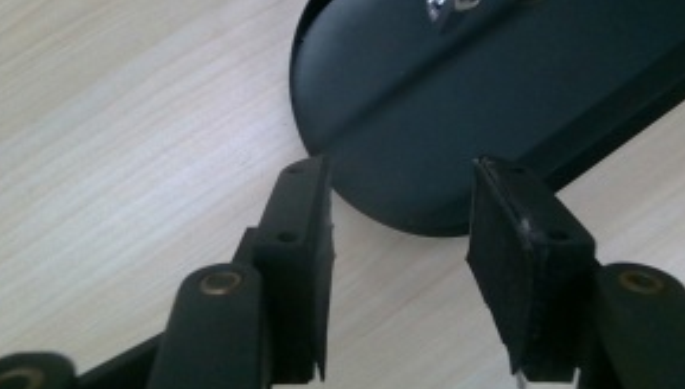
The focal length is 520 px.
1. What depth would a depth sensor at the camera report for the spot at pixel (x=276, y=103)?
Approximately 0.269 m.
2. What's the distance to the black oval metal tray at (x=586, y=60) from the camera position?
Approximately 0.275 m.
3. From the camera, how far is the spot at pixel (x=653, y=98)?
Approximately 0.278 m.
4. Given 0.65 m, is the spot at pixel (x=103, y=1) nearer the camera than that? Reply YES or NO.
YES.
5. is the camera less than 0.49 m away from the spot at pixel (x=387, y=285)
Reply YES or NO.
YES.
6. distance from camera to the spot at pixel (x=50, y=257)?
Approximately 0.266 m.
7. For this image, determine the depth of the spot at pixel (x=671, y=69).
Approximately 0.278 m.
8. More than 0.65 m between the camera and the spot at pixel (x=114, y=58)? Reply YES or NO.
NO.
